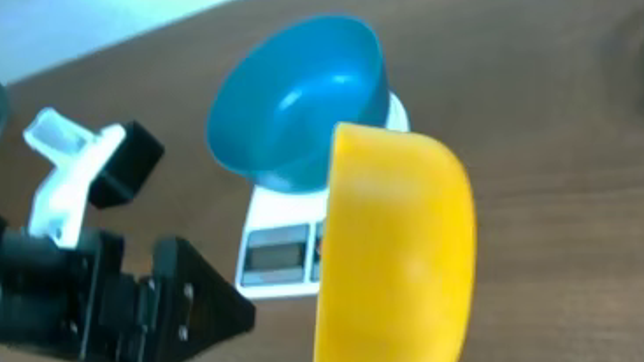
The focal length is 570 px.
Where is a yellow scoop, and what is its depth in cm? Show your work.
Pixel: (397, 238)
Edge pixels: (318, 302), (467, 314)
Apparent size = sqrt((467 - 318)^2 + (314 - 302)^2) = 149 px
True size: about 2.8 cm
Distance from the camera = focal length * true size / apparent size = 570 * 2.8 / 149 = 10.7 cm
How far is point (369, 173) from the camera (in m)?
0.101
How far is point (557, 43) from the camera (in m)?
0.504
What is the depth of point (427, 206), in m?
0.102
